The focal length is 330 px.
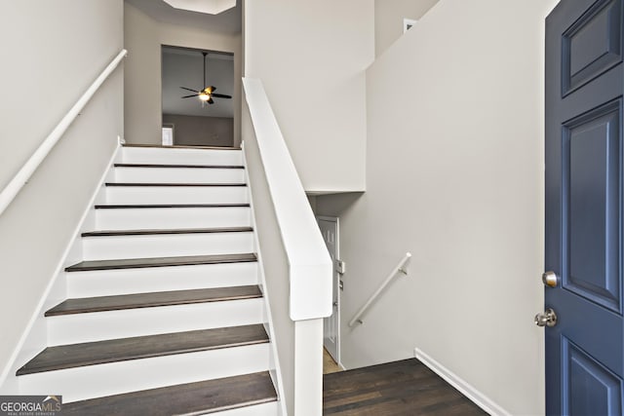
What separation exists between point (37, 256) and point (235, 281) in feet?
3.15

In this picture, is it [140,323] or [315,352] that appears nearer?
[315,352]

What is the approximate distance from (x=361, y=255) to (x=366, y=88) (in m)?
1.68

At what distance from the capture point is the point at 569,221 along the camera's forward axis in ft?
3.65

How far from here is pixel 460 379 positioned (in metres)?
1.95

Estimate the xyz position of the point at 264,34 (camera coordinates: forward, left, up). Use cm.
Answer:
(308, 43, 159)

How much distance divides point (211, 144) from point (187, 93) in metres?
1.97

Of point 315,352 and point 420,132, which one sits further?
point 420,132

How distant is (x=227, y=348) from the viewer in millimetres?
1576

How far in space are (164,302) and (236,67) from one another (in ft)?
13.2

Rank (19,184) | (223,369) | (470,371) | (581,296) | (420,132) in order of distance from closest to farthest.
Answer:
1. (581,296)
2. (19,184)
3. (223,369)
4. (470,371)
5. (420,132)

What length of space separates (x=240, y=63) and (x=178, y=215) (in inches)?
128

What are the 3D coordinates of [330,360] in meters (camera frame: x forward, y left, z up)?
(4.40, -0.24, -2.01)

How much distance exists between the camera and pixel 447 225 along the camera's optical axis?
209cm

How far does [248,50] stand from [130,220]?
182 centimetres

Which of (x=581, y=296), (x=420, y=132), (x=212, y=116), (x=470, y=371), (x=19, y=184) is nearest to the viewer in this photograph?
(x=581, y=296)

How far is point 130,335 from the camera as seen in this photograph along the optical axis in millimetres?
1670

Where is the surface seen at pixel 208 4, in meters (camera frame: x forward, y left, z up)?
(4.28, 1.33, 2.60)

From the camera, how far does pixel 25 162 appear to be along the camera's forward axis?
1.43m

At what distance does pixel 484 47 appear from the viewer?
5.95 feet

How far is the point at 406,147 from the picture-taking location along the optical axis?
8.44 ft

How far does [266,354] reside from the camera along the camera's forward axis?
5.34 feet

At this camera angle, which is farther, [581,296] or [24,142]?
[24,142]
